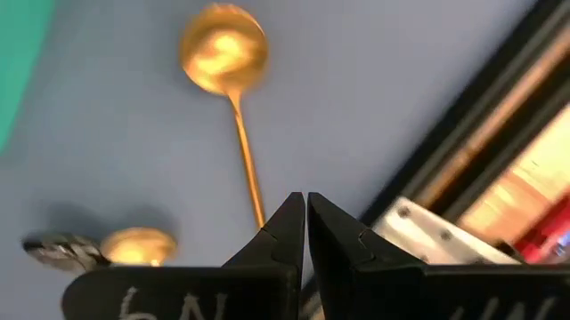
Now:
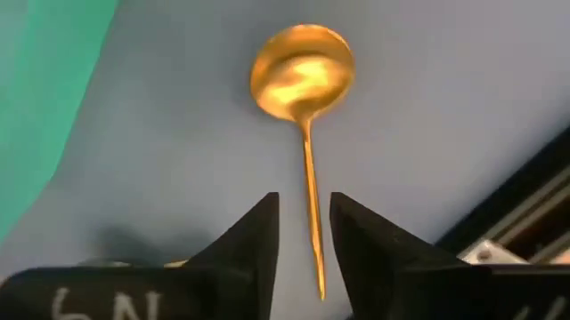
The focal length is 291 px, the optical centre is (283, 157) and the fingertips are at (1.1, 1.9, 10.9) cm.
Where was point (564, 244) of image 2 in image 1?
[469, 200]
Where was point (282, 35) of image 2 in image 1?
[201, 14]
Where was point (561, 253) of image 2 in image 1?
[468, 210]
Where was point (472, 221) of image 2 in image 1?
[392, 183]
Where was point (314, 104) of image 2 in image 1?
[239, 76]
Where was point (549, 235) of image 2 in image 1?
[454, 191]
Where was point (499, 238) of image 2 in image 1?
[414, 197]
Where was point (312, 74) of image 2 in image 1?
[231, 49]
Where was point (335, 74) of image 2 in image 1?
[251, 48]
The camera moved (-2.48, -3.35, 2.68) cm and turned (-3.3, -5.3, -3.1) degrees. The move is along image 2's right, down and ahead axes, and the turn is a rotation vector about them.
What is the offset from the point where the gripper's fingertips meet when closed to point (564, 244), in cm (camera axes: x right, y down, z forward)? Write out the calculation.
Match in image 1: (469, 200)
Lens distortion: small
Without the rotation = (469, 200) rotated by (3.3, 5.3, 3.1) degrees = (505, 197)
Disparity in x = 505 - 564 = -59 px
Pixels from centre = 505 - 283 = 222 px
Depth = (focal length * move right - pixels from centre * move ahead) / disparity = (291 * (-2.48) - 222 * 2.68) / (-59) = (-721.68 - 594.96) / (-59) = -1316.64 / (-59) = 22.3 cm
Right of the camera: about 21.8 cm
Down from the camera: about 6.8 cm
From the fingertips = (right, down, depth) - fingertips = (21.8, 6.8, 22.3) - (1.1, 1.9, 10.9) = (20.7, 4.9, 11.4) cm
Between the fingers? no
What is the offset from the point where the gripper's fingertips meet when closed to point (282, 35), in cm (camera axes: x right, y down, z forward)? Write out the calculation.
Match in image 1: (201, 14)
Lens distortion: small
Without the rotation = (201, 14) rotated by (3.3, 5.3, 3.1) degrees = (236, -8)
Disparity in x = 236 - 282 = -46 px
Pixels from centre = 236 - 283 = -47 px
Depth = (focal length * move right - pixels from centre * move ahead) / disparity = (291 * (-2.48) - (-47) * 2.68) / (-46) = (-721.68 - (-125.96)) / (-46) = -595.72 / (-46) = 13.0 cm
Right of the camera = (x - centre x) * depth / focal length = (282 - 283) * 13.0 / 291 = 0.0 cm
Down from the camera = (y - centre y) * depth / focal length = (35 - 157) * 13.0 / 291 = -5.5 cm
From the fingertips = (right, down, depth) - fingertips = (0.0, -5.5, 13.0) - (1.1, 1.9, 10.9) = (-1.1, -7.4, 2.1) cm
Between the fingers? no
